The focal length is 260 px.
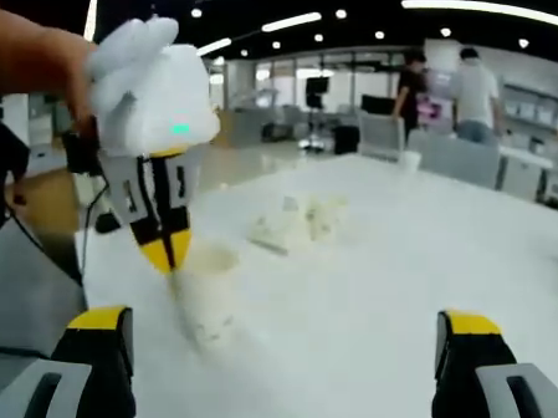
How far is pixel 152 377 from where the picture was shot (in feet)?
0.735

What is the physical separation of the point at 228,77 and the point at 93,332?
640.1cm

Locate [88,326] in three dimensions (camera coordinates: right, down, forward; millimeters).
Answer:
(-68, 43, 69)

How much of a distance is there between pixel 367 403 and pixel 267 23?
5.779 metres

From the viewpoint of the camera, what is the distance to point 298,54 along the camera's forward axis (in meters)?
5.389

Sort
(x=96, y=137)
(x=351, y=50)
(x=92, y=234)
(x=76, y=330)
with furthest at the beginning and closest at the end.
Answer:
(x=351, y=50)
(x=92, y=234)
(x=96, y=137)
(x=76, y=330)

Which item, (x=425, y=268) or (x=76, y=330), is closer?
(x=76, y=330)

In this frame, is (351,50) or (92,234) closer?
(92,234)

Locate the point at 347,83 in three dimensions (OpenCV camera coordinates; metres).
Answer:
(1.572, -2.856, 5.408)

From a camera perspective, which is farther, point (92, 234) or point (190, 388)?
point (92, 234)

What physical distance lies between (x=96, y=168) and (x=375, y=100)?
5.530 meters

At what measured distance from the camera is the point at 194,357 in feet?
0.856

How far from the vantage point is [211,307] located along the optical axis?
24.8cm

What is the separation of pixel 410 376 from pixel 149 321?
334mm

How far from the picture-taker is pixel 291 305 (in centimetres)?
35.3

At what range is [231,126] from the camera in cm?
538.5

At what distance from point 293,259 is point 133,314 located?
0.927 feet

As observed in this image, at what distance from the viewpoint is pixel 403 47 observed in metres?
4.370

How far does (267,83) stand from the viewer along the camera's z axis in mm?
5727

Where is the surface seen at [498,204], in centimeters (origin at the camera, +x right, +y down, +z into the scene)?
(76.2, -0.4, 67.6)

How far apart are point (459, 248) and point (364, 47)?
5.980m

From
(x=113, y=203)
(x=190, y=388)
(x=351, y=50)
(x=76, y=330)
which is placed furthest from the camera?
(x=351, y=50)

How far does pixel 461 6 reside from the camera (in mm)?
1985
